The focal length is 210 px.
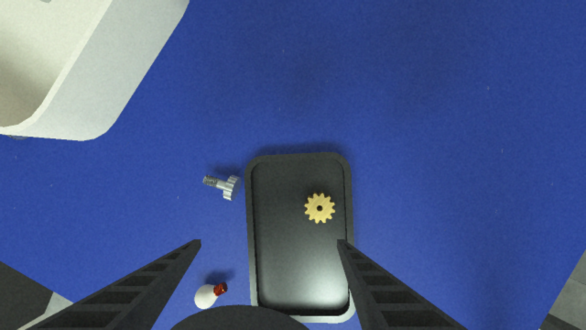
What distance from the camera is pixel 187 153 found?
26.0cm

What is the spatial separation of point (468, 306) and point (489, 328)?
0.110 ft

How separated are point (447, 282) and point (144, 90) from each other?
1.422 ft

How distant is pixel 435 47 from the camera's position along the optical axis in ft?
0.77

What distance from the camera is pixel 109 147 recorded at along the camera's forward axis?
269 mm

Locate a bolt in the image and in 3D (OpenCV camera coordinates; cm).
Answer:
(228, 186), at (-7.1, 2.4, 22.9)

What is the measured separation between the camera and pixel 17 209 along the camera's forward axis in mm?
282

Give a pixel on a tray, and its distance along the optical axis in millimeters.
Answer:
(296,243), 249 millimeters

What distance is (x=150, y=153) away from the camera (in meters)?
0.26

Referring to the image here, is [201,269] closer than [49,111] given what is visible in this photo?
No

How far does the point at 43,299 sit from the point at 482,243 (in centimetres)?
201.8

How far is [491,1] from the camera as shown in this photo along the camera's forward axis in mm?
228

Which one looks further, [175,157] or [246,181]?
[175,157]

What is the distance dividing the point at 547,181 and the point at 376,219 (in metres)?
0.19

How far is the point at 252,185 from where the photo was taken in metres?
0.25

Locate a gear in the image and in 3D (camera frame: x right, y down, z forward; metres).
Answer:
(320, 212), at (0.030, 0.052, 0.230)

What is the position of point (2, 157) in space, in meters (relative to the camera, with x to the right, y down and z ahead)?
(-0.395, -0.011, 0.282)

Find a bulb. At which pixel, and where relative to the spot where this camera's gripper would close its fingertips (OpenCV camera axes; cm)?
(209, 294), offset (-8.0, 9.4, 9.0)

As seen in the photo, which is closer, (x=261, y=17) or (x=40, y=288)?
(x=261, y=17)

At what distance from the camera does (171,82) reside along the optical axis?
0.26m

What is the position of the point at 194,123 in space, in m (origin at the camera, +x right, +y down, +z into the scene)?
(-0.123, -0.052, 0.259)
